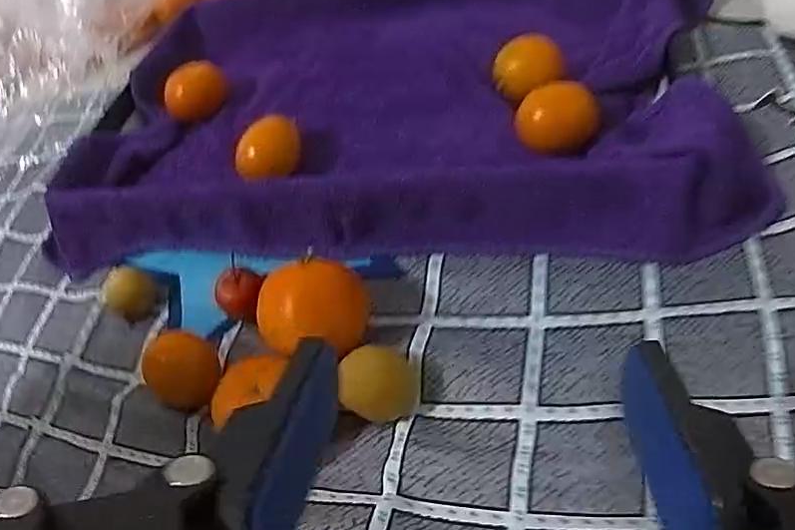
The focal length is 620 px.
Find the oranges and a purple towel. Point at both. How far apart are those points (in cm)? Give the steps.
Oranges: at (310, 303), depth ≈ 20.6 cm
Purple towel: at (406, 116), depth ≈ 31.7 cm
Gap across the image ≈ 8.2 cm
Depth gap = 31.7 - 20.6 = 11.1 cm
Total distance = sqrt(gap across the image^2 + depth gap^2) = sqrt(8.2^2 + 11.1^2) = 13.8 cm
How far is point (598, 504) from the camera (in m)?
0.17
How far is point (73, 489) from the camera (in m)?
0.19
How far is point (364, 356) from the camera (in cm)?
20.2
